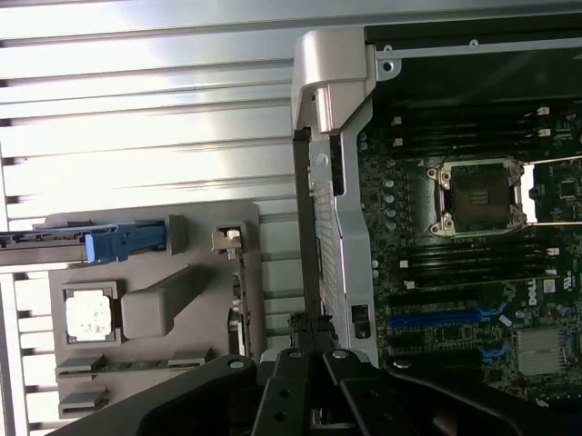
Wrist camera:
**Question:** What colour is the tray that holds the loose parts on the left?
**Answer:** Grey

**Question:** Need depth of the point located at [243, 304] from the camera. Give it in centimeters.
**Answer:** I'd estimate 29.3cm.

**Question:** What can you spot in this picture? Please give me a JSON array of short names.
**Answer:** ["gripper", "computer chassis", "green motherboard", "CPU socket", "memory slots", "grey parts tray", "processor chip", "blue-ended part", "ribbed metal surface"]

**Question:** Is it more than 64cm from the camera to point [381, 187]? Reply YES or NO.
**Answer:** NO

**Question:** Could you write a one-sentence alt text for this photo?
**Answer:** A robot gripper hovers over an open computer chassis, next to a grey tray of parts on a ribbed metal surface.

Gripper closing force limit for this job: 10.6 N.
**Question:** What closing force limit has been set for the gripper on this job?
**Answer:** The gripper's closing force limit is 10.6 N.

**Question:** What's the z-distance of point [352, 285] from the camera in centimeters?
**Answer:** Point [352, 285] sits about 20.4cm away.

